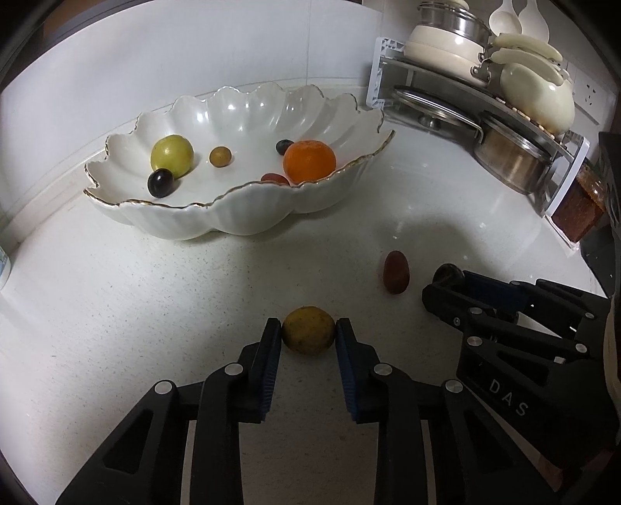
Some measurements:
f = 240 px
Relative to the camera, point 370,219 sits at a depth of 0.19 m.
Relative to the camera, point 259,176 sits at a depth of 0.21 m.
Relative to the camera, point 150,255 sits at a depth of 0.16 m.
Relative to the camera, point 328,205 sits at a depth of 0.16 m.
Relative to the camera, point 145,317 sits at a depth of 0.13 m.
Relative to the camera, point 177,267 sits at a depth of 0.15 m.
